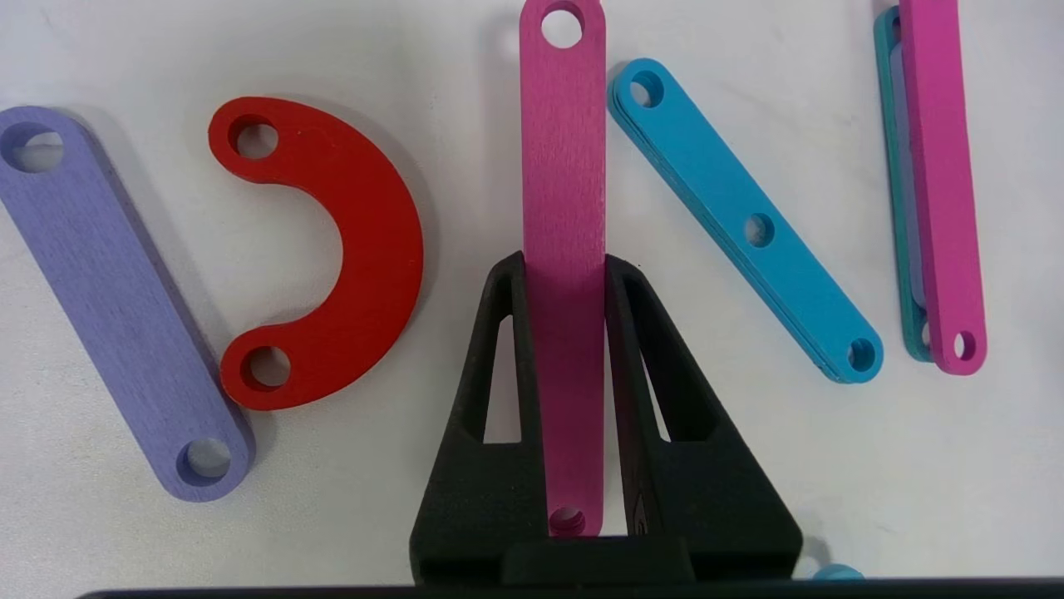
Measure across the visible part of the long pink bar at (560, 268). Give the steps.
Physical size ≈ 1.8 cm
Edges: (524, 268), (604, 268)
Apparent size = 604 - 524 = 80 px
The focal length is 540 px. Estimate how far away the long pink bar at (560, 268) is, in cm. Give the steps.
Depth = focal length × physical size / apparent size = 540 × 1.8 / 80 = 12.2 cm
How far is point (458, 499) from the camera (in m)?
0.071
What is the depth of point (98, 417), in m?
0.113
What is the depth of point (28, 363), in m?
0.111
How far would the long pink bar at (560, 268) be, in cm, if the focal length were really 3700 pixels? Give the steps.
Depth = focal length × physical size / apparent size = 3700 × 1.8 / 80 = 83.2 cm
